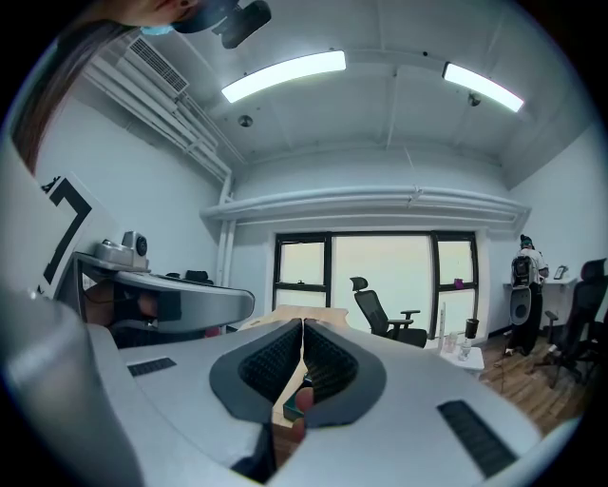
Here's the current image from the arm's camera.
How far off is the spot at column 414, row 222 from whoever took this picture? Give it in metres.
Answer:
1.73
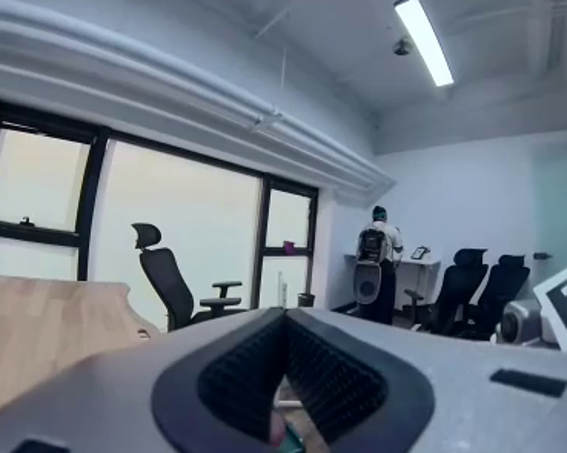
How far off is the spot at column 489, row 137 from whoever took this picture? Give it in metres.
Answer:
2.28
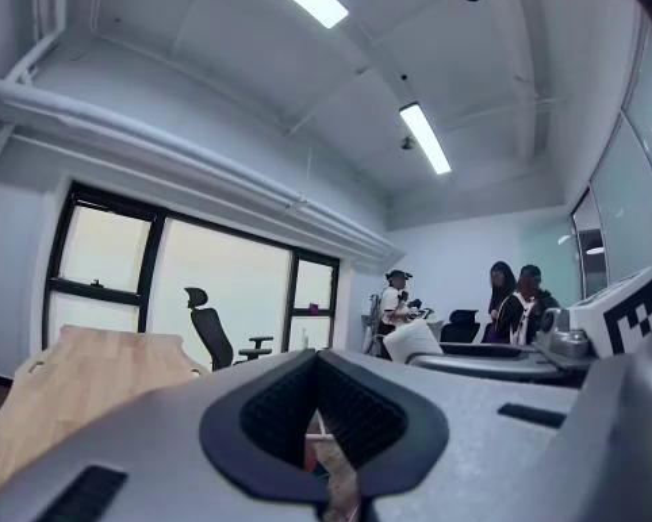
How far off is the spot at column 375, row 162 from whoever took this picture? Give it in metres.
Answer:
3.05
